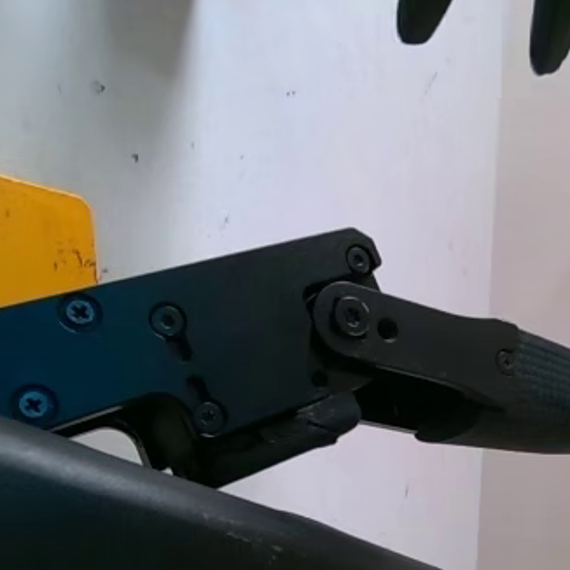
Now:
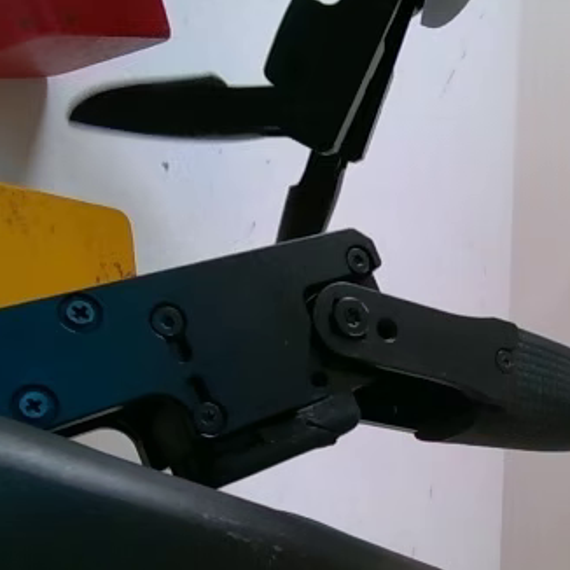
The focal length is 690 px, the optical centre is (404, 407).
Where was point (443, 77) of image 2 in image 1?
[425, 80]
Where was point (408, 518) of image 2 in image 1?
[383, 519]
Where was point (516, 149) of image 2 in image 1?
[500, 154]
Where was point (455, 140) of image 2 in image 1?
[437, 143]
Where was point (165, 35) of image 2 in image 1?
moved
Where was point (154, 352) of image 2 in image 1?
on the gripper
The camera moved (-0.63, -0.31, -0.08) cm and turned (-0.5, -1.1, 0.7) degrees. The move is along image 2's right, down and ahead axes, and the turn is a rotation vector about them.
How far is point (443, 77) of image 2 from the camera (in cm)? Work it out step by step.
Same point in image 1: (425, 80)
Lens distortion: small
With the camera's turn undone = (425, 80) rotated by (0.5, 1.1, -0.7) degrees = (434, 72)
Disparity in x = 434 - 443 = -9 px, too small to triangulate
Depth by eye ~ 51.6 cm
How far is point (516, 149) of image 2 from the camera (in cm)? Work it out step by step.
Same point in image 1: (500, 154)
Lens distortion: small
With the camera's turn undone = (500, 154) rotated by (0.5, 1.1, -0.7) degrees = (511, 145)
Disparity in x = 511 - 516 = -5 px, too small to triangulate
Depth by eye ~ 72.5 cm
